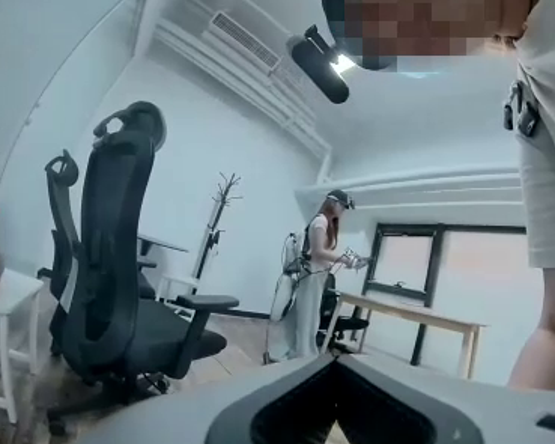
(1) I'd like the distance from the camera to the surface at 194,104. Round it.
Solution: Looks like 281 centimetres.
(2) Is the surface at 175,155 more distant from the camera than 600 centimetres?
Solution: no
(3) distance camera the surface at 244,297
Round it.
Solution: Maybe 312 centimetres.
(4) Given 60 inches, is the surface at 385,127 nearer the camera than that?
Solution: no
